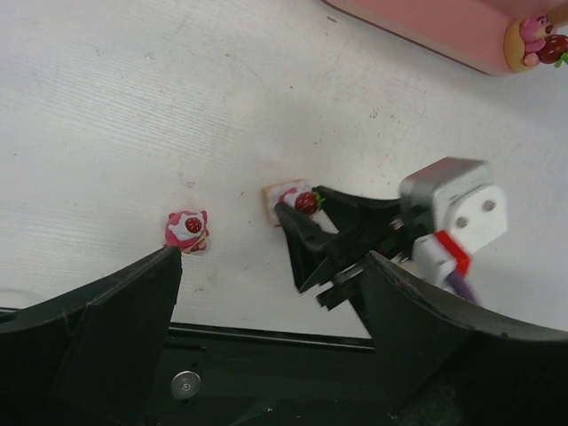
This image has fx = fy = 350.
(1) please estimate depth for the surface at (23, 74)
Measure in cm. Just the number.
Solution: 27.8
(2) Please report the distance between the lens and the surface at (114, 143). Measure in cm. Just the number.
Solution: 30.8
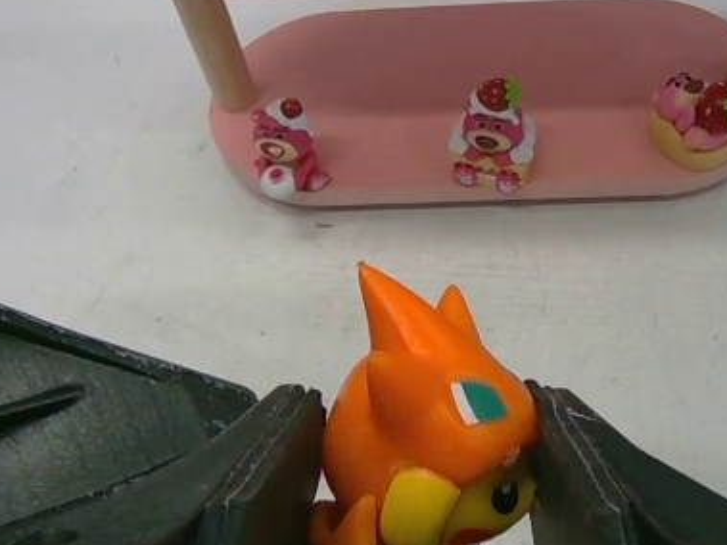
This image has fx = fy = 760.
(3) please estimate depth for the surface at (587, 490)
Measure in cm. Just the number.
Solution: 8.8
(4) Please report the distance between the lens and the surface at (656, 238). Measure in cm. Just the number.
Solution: 47.2
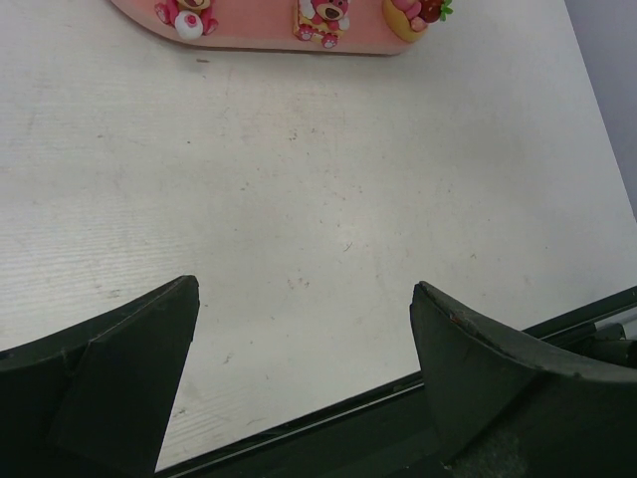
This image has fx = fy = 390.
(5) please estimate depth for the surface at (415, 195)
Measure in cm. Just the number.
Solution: 45.9
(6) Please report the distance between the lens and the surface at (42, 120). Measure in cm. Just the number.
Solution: 30.2
